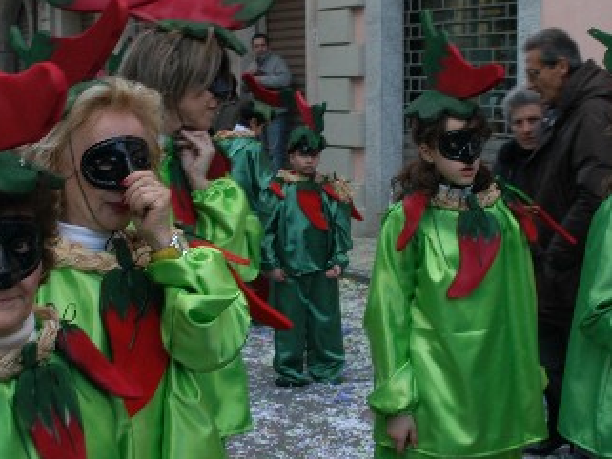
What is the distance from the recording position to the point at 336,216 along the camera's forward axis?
23.8 feet

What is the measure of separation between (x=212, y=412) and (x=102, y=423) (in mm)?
852

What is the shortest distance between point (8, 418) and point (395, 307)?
199cm

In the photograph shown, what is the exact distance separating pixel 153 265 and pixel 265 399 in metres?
4.28

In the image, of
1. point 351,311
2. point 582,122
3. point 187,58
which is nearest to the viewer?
point 187,58

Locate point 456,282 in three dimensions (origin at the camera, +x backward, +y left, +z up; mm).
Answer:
(-3807, -483, -170)

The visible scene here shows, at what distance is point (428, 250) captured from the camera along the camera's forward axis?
390cm

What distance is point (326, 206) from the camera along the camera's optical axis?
7259 millimetres

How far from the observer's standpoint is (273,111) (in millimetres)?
9478

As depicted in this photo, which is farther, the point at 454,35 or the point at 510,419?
the point at 454,35

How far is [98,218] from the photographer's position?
2633 mm

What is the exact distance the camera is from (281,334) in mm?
7144

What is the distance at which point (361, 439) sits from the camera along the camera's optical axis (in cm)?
595

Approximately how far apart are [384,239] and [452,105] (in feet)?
1.67

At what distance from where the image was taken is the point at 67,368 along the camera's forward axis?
219 centimetres

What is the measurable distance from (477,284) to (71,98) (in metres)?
1.69

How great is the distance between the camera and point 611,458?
11.5ft

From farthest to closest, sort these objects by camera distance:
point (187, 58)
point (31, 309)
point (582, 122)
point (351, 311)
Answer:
point (351, 311) > point (582, 122) > point (187, 58) > point (31, 309)

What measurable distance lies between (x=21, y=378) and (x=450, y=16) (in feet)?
33.4

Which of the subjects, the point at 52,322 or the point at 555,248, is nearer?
the point at 52,322

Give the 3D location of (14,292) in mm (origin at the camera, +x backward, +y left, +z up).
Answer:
(-2070, 517, -112)

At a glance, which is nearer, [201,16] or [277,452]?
[201,16]

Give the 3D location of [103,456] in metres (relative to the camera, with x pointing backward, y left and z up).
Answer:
(-2.21, 0.38, -0.42)
